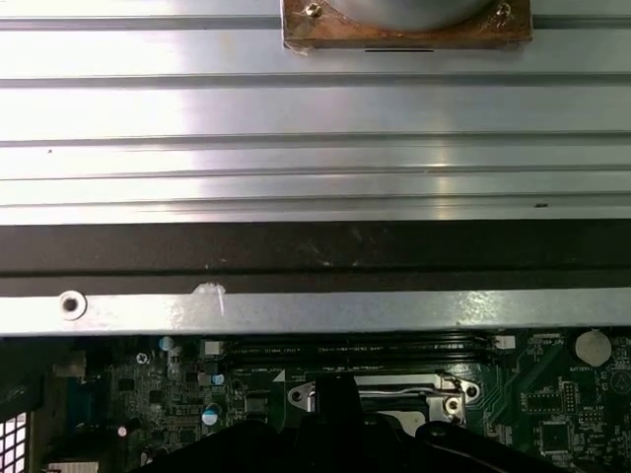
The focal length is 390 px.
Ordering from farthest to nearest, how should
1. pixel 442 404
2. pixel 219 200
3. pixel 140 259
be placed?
1. pixel 219 200
2. pixel 442 404
3. pixel 140 259

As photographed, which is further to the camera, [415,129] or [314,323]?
[415,129]

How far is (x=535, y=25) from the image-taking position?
0.252 meters

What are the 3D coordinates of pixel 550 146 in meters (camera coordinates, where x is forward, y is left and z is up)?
(0.253, -0.155, 0.061)

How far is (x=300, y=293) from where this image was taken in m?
0.065

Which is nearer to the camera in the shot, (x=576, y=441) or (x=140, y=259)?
(x=140, y=259)

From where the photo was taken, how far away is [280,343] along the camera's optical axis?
20.8 cm

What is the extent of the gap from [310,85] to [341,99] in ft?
0.072

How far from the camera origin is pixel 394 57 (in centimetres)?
24.9

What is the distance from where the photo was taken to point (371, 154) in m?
0.249

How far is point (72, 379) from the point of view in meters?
0.196

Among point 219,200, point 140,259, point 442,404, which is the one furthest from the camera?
point 219,200

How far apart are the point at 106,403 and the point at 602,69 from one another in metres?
0.361

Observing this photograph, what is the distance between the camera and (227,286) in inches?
2.55

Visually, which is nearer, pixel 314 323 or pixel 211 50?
pixel 314 323

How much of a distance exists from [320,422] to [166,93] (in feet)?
0.724

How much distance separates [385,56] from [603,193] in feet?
0.550

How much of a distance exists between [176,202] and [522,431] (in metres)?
0.238

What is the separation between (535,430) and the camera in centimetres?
20.9

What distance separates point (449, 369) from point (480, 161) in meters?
0.132

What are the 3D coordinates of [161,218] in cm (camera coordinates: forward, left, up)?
(24.2, 9.4, 1.4)

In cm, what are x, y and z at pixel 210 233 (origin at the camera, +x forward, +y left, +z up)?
(6.5, 1.7, 0.1)

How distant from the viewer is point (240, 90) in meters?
0.246
